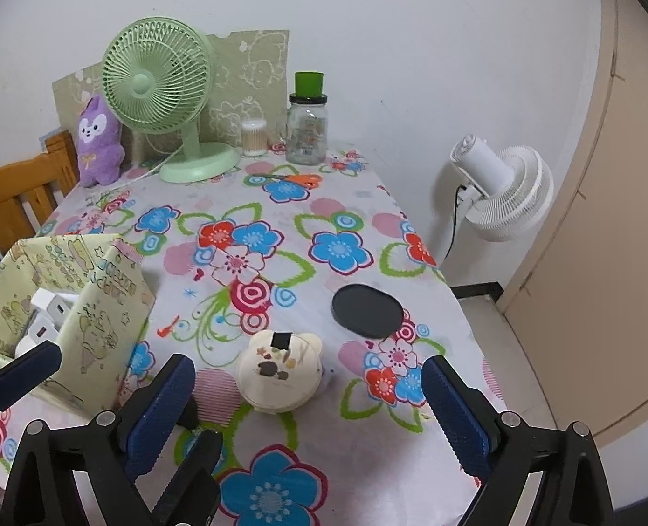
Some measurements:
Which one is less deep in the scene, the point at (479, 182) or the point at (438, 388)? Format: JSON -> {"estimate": "point at (438, 388)"}
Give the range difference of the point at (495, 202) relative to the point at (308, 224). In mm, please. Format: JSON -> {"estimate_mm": 212}
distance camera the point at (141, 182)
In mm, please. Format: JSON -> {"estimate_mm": 492}
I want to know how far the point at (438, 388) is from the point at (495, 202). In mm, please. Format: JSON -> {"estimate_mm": 681}
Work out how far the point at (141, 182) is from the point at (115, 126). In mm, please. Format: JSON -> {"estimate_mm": 156}
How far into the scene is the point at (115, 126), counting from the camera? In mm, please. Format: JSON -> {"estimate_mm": 452}
